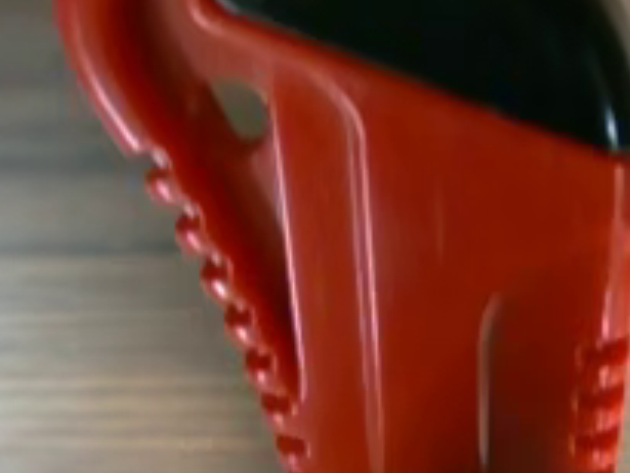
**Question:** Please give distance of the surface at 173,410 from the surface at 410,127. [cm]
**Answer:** 6.4

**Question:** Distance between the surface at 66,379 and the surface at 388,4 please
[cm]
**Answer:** 7.2

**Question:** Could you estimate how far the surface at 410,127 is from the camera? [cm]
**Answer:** 6.7

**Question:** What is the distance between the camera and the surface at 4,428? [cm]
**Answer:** 12.7

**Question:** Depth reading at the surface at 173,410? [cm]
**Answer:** 12.0

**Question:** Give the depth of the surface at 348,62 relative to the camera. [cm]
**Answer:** 6.6

